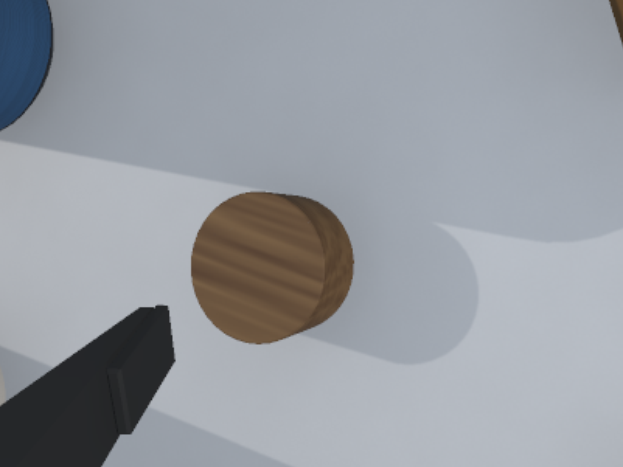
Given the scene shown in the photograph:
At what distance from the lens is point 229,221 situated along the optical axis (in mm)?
160

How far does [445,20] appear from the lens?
156mm

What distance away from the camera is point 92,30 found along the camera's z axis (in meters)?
0.209

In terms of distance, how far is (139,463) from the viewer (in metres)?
0.201

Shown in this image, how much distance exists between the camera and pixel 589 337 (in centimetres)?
14.1

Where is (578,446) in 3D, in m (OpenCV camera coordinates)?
(0.068, 0.054, 0.143)

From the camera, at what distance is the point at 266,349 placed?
0.592 feet

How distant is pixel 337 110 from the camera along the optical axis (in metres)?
0.170

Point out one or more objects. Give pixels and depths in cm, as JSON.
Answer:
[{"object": "cylinder", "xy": [271, 266], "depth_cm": 15.5}]

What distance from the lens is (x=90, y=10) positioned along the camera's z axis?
0.685 feet
